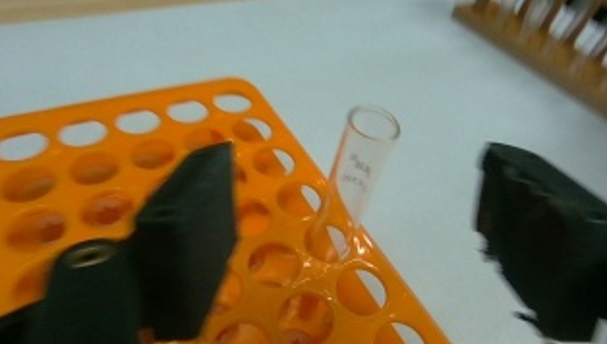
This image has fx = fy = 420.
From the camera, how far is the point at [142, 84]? 28.3 centimeters
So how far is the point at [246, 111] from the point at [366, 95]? 13.5 centimeters
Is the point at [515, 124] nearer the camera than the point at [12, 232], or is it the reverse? The point at [12, 232]
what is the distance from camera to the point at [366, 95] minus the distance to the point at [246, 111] 10.9 centimeters
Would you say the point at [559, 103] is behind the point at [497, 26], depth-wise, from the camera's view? No
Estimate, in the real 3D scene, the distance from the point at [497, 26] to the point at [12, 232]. 42.9 centimeters
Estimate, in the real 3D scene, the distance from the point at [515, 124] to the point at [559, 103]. 7.0 centimeters
